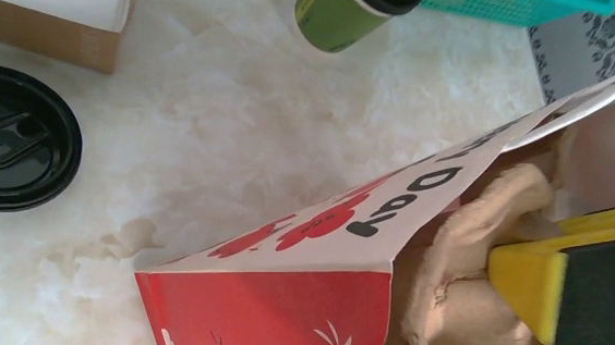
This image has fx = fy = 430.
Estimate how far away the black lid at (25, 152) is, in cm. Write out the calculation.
Real size ≈ 8.7 cm
Edges: (25, 74), (25, 208)
Apparent size = 208 − 74 = 134 px
Depth = focal length × real size ÷ apparent size = 430 × 8.7 ÷ 134 = 27.9 cm
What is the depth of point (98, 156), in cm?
32.0
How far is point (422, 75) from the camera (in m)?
0.500
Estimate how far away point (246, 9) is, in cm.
39.7
